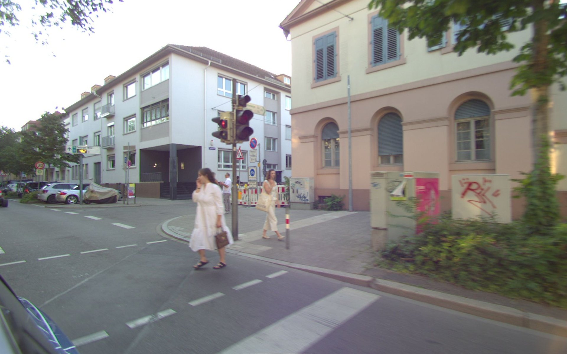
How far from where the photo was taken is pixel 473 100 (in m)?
9.48

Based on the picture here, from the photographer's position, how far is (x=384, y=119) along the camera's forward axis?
1148 cm

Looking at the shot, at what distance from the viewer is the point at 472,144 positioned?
381 inches

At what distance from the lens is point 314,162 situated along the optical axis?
521 inches

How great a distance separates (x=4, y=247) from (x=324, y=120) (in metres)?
11.1

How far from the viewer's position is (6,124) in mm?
46021

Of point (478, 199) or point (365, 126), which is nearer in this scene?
point (478, 199)

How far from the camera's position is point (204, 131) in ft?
76.4

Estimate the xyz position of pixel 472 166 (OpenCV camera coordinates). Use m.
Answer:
(6.35, -0.31, 9.64)

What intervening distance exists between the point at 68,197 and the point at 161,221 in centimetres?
1176

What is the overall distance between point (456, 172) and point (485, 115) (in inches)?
76.2

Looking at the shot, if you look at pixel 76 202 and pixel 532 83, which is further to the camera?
pixel 76 202

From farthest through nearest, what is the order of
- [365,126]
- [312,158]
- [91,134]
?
[91,134], [312,158], [365,126]

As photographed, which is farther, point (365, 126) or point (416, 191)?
point (365, 126)

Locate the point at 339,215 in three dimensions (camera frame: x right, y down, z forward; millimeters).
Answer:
(2453, 1574, 11979)

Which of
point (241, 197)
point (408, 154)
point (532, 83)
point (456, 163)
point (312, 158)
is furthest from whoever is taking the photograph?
point (241, 197)

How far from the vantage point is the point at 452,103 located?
380 inches

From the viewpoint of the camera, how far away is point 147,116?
24483mm

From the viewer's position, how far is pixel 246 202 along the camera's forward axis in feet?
54.7

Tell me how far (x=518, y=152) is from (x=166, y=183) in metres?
24.8

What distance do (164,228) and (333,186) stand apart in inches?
274

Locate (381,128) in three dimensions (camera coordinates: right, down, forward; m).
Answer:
(4.04, -1.84, 11.63)

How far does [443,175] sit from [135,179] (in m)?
23.6
